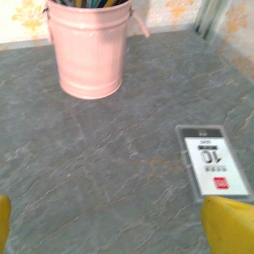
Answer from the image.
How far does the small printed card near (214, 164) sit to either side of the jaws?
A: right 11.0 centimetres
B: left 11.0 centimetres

A

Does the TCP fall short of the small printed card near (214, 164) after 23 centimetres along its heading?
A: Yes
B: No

B

